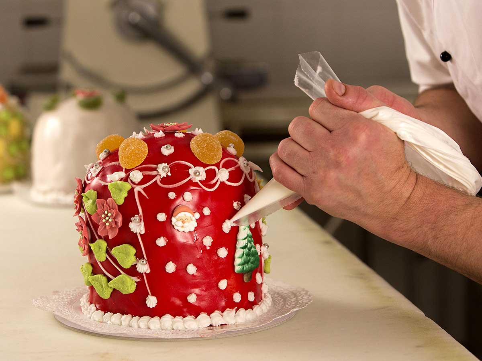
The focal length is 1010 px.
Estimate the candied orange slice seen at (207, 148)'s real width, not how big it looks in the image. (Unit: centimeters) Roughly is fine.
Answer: Something like 3 cm.
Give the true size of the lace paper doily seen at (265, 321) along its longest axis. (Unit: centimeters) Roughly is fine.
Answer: It comes to about 27 cm.
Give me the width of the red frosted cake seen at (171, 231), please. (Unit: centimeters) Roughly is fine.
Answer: About 20 cm across.
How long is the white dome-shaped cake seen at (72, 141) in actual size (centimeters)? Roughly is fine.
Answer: Maybe 21 cm.
